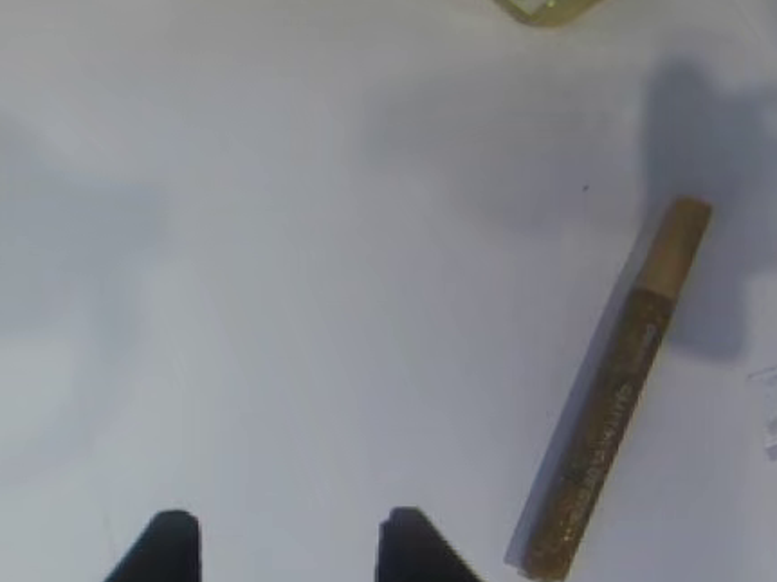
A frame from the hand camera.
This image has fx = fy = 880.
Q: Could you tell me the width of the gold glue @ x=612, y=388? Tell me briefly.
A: About 14 mm across.
